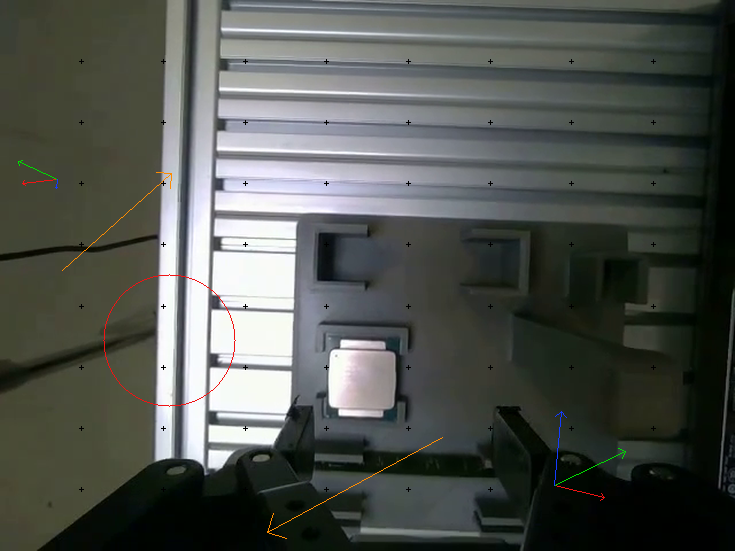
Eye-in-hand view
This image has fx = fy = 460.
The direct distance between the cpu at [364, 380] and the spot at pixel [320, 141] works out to 15.9 cm.
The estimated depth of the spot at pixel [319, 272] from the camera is 27.0 cm.
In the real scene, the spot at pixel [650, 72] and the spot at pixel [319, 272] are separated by 25.4 cm, point to point.
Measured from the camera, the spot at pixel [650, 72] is 29.6 cm away.
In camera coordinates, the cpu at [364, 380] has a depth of 28.5 cm.
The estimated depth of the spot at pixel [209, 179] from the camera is 30.2 cm.
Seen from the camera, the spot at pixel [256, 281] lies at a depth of 30.5 cm.
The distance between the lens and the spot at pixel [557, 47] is 29.7 cm.
